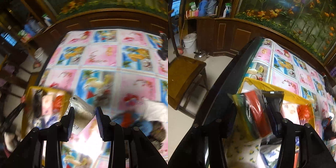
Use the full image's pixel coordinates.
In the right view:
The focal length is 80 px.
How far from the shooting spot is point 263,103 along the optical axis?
0.391 feet

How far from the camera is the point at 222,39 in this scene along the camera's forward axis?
111.6 cm

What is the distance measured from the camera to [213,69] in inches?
44.36

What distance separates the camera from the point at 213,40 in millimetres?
1051

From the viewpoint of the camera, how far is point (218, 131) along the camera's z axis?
2.20 inches

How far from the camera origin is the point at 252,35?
1042 mm

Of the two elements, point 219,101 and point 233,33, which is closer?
point 219,101

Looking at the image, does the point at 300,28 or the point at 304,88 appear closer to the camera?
the point at 304,88

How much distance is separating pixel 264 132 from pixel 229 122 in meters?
0.054

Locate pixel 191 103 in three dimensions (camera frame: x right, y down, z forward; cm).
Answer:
(-69.8, 21.8, 70.8)

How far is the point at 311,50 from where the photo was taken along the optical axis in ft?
3.228

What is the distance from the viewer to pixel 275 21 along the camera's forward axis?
85.4 centimetres

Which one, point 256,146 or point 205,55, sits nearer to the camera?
point 256,146

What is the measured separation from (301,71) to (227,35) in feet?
3.988

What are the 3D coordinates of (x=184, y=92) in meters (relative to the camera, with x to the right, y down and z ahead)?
(-0.432, 0.049, 0.369)

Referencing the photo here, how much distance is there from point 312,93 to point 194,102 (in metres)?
1.062

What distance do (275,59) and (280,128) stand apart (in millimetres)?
327
